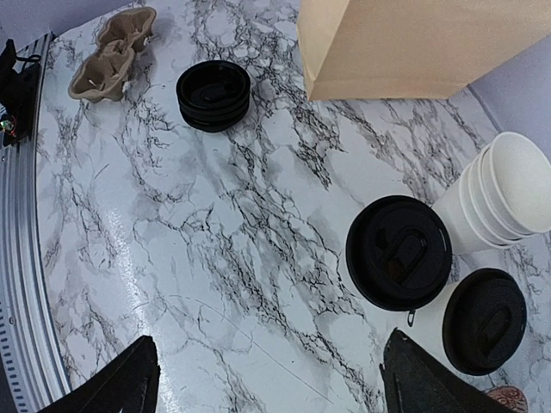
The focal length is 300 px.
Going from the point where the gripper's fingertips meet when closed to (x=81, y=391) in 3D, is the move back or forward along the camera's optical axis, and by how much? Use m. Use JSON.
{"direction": "back", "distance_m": 0.038}

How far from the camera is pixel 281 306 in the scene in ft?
0.978

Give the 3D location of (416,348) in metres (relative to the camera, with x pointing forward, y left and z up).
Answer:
(0.076, -0.045, -0.044)

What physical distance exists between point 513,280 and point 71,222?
1.598ft

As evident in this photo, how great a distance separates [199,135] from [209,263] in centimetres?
16.4

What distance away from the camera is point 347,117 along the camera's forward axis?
375 mm

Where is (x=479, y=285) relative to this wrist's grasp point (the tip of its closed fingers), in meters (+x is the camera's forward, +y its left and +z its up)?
(0.092, -0.163, -0.011)

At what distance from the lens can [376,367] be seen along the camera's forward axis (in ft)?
0.896

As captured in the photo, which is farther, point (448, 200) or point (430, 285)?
point (448, 200)

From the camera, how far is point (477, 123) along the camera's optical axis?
376mm

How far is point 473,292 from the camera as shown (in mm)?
183

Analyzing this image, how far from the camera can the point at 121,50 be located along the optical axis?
1.283ft

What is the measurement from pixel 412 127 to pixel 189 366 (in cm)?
40.8

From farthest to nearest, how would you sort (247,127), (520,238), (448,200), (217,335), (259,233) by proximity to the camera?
(247,127)
(259,233)
(217,335)
(448,200)
(520,238)

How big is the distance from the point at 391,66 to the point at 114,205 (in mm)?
368

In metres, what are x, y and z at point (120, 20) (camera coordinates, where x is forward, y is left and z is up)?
(0.420, 0.267, 0.333)

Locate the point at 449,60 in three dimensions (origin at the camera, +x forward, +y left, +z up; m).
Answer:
(0.272, -0.210, 0.166)

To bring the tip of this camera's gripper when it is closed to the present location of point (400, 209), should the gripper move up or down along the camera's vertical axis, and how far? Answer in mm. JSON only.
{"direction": "up", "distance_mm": 48}

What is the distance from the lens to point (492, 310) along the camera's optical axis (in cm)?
17.4

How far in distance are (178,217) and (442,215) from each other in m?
0.285

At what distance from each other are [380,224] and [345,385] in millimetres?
189

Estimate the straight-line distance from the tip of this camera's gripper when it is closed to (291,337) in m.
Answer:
0.213

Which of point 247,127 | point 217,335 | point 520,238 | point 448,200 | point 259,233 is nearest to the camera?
point 520,238

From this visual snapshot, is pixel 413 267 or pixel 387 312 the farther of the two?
pixel 387 312

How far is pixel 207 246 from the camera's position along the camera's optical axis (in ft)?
1.051

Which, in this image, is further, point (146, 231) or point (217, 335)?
point (146, 231)

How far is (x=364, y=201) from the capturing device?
33.6cm
